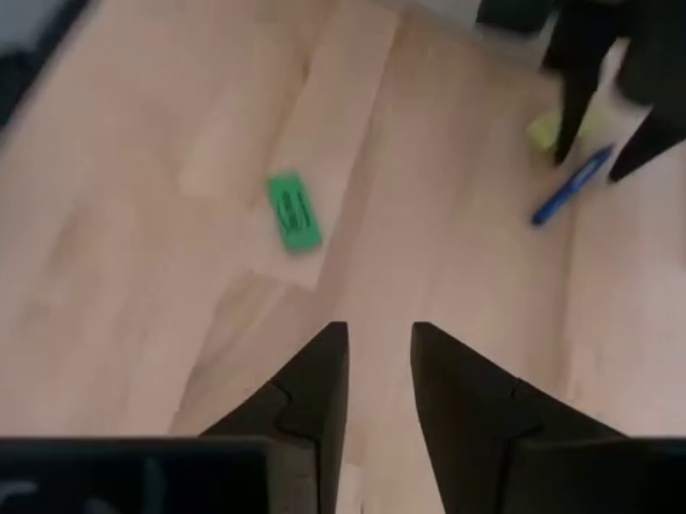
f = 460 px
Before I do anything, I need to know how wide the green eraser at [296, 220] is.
about 0.020 m
